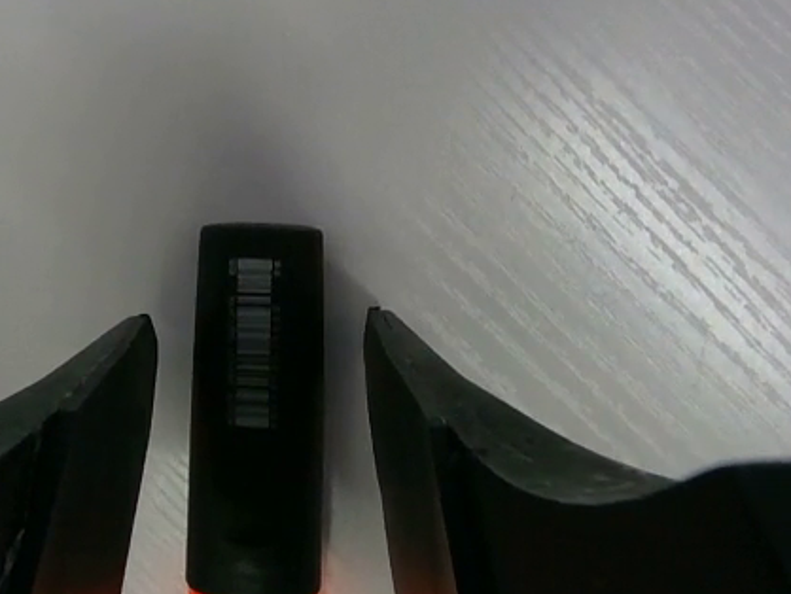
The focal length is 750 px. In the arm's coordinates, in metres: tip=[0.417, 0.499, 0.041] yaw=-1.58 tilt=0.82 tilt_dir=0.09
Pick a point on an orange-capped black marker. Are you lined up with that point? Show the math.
Orange-capped black marker: pixel (254, 473)
Going straight down, the gripper lands at: (259, 326)
Gap right in the image ≈ 0.001 m
Gap up in the image ≈ -0.024 m
Image right, in the arm's axes = (cos(yaw), sin(yaw)) = (cos(-1.58), sin(-1.58)) = (-0.009, -1.000)
Image up, in the arm's axes = (-sin(yaw), cos(yaw)) = (1.000, -0.009)
Move = gap right × image right + gap up × image up = 0.001 × (-0.009, -1.000) + (-0.024) × (1.000, -0.009) = (-0.024, -0.001) m
Target = tip + move = (0.417, 0.499) + (-0.024, -0.001) = (0.393, 0.498) m
Distance to move = √((-0.024)² + (-0.001)²) = 0.024 m
Lined up (within 0.02 m)? 0.024 ≥ 0.02, so no
